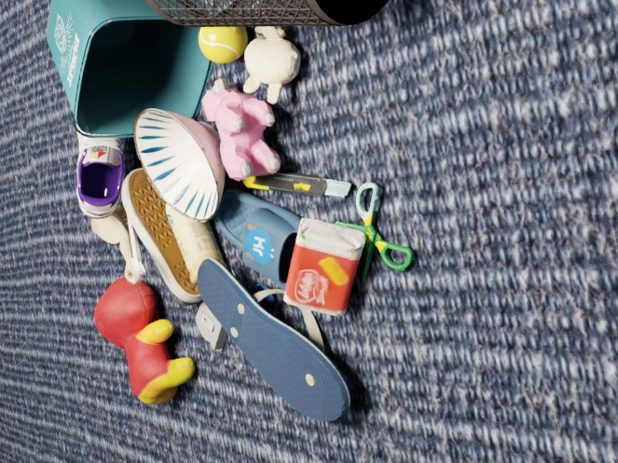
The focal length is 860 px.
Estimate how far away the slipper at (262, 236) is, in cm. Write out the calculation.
Edges: (215, 217), (292, 253)
Actual size across the line of sight ≈ 11.3 cm
Size in the image = √((292 - 215)² + (253 - 217)²) = 85 px
Depth = focal length × actual size / size in the image = 860 × 11.3 / 85 = 114.3 cm
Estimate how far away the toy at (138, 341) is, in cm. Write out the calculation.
Edges: (109, 285), (173, 396)
Actual size across the line of sight ≈ 21.2 cm
Size in the image = √((173 - 109)² + (396 - 285)²) = 128 px
Depth = focal length × actual size / size in the image = 860 × 21.2 / 128 = 142.4 cm
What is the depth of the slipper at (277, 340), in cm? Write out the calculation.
Edges: (198, 270), (343, 415)
Actual size across the line of sight ≈ 26.9 cm
Size in the image = √((343 - 198)² + (415 - 270)²) = 205 px
Depth = focal length × actual size / size in the image = 860 × 26.9 / 205 = 112.8 cm
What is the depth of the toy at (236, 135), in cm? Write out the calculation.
Edges: (222, 77), (261, 176)
Actual size across the line of sight ≈ 13.9 cm
Size in the image = √((261 - 222)² + (176 - 77)²) = 106 px
Depth = focal length × actual size / size in the image = 860 × 13.9 / 106 = 112.8 cm
